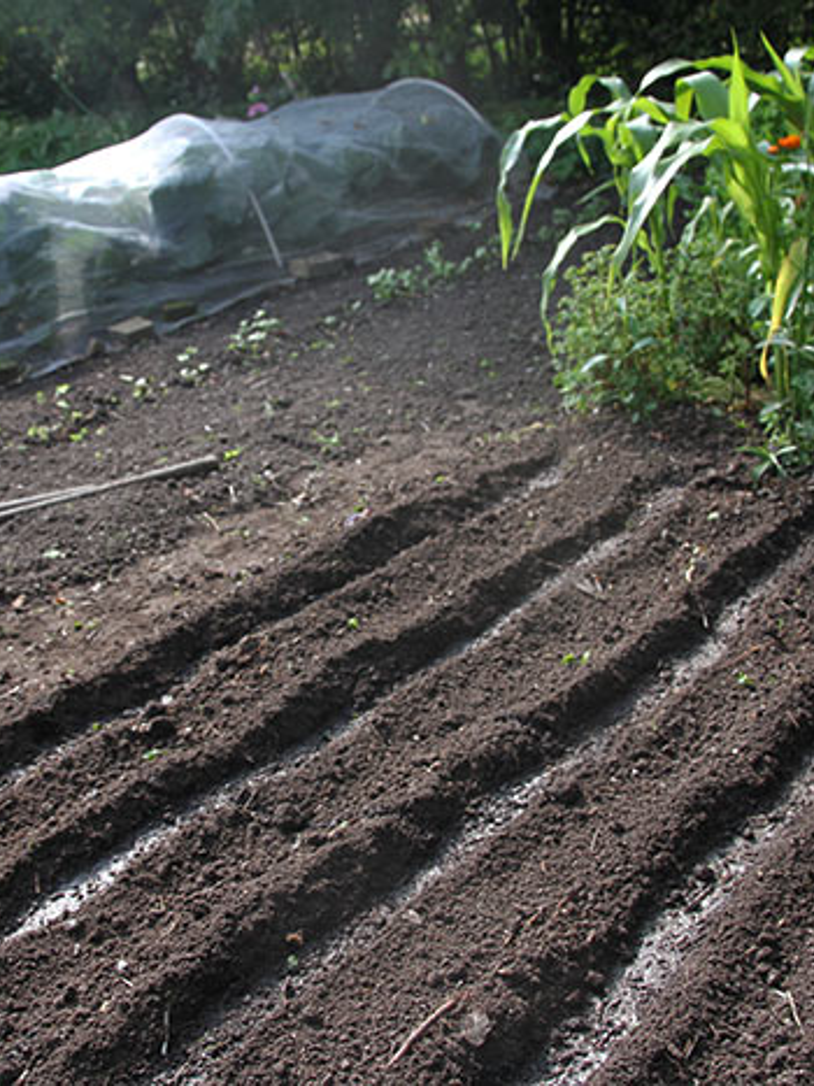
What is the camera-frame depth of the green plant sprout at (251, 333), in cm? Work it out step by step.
Edges: (273, 314), (235, 356)
Actual span parallel to the image plane ≈ 23.0 cm
Apparent span = sqrt((273 - 235)^2 + (356 - 314)^2) = 57 px
Focal length ≈ 1090 px
Depth = focal length * actual span / apparent span = 1090 * 23.0 / 57 = 439.8 cm
